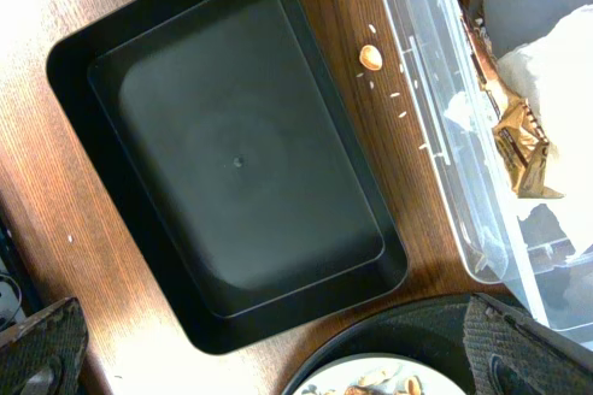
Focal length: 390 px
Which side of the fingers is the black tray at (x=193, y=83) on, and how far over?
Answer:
6.8 centimeters left, approximately.
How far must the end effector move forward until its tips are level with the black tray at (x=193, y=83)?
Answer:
I'd say 24.5 centimeters.
